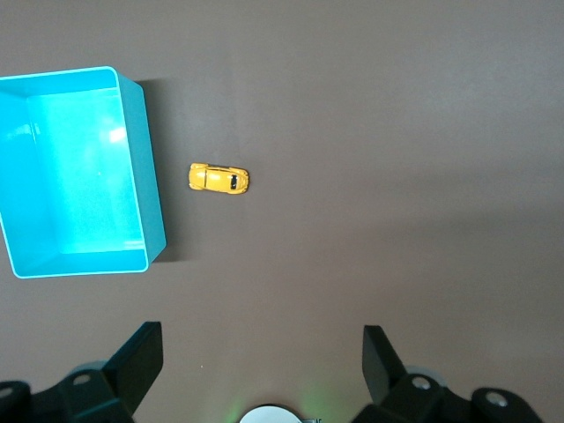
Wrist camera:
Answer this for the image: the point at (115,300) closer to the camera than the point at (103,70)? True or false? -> false
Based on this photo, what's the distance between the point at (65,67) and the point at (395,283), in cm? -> 71.1
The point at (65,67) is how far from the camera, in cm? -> 59.6
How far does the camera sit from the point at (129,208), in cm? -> 63.5
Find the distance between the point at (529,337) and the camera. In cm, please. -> 64.8
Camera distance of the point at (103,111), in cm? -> 60.2
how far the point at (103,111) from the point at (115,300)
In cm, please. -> 36.6
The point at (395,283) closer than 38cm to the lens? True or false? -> false
